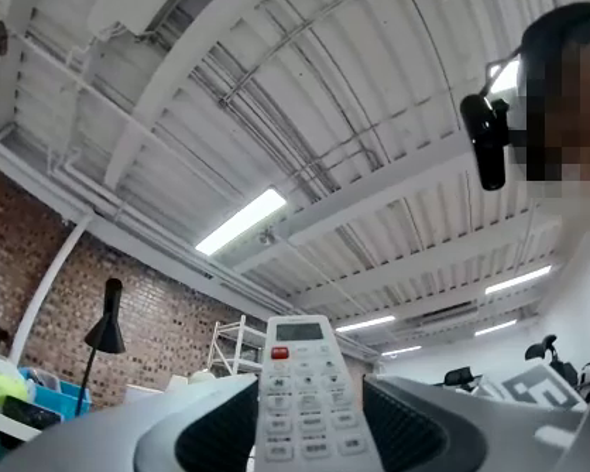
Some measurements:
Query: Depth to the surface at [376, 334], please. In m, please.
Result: The depth is 4.545 meters.
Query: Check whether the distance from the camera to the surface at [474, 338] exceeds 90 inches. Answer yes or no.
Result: Yes.
